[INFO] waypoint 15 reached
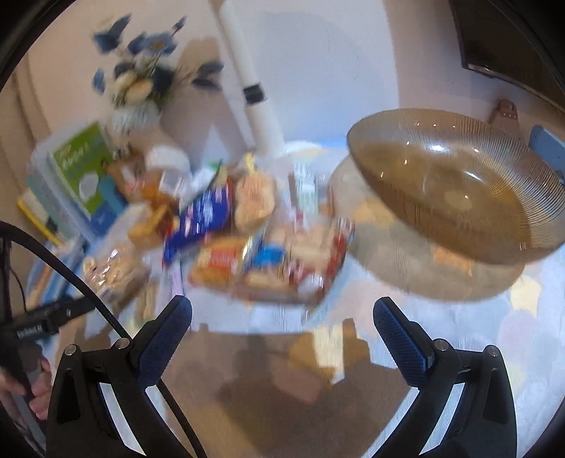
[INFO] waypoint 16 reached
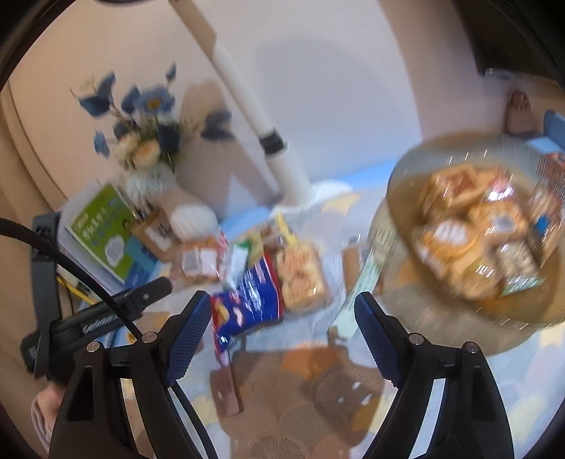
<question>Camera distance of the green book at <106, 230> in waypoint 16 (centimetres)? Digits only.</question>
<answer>39.1</answer>
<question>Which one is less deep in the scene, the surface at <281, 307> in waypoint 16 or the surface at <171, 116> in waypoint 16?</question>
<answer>surface at <281, 307> in waypoint 16</answer>
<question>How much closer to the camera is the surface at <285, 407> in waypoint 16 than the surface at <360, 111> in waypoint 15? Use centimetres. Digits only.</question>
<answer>17.3</answer>
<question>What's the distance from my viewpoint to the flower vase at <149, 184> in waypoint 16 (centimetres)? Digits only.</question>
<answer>30.4</answer>
